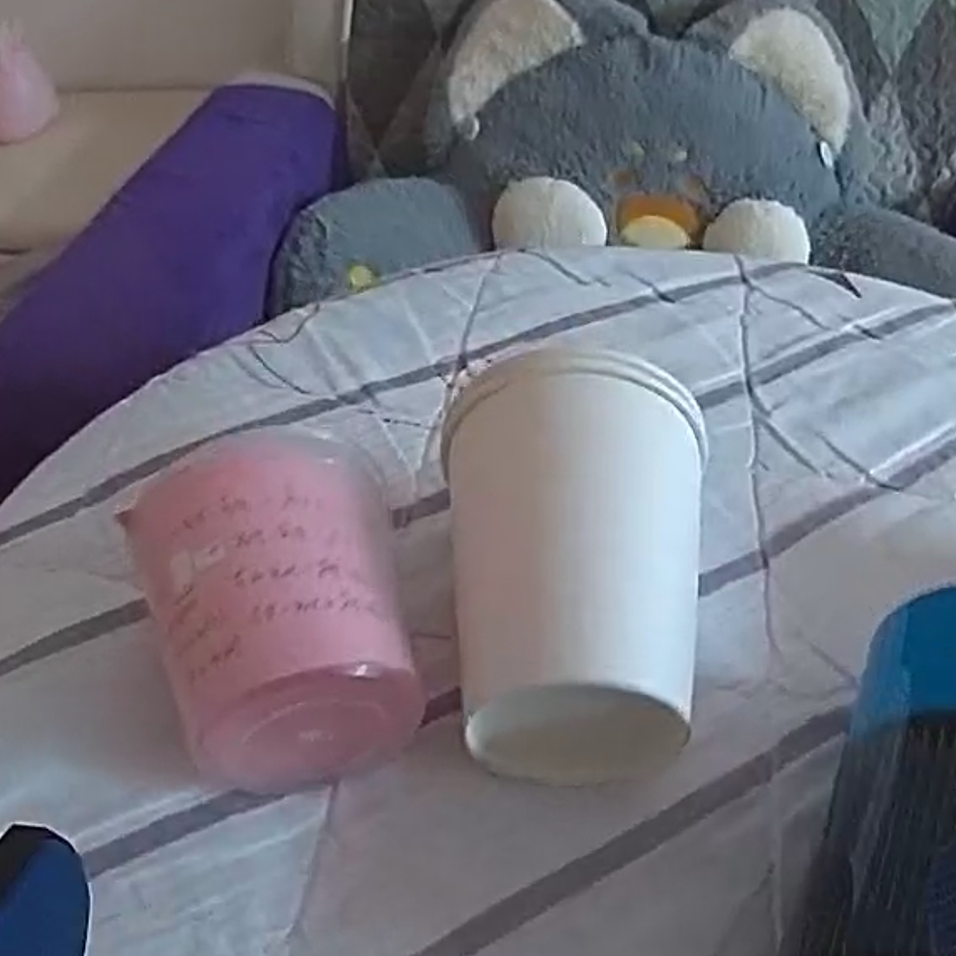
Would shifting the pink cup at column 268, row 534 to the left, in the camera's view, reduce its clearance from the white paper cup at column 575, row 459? no
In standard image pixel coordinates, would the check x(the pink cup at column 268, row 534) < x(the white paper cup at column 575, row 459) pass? yes
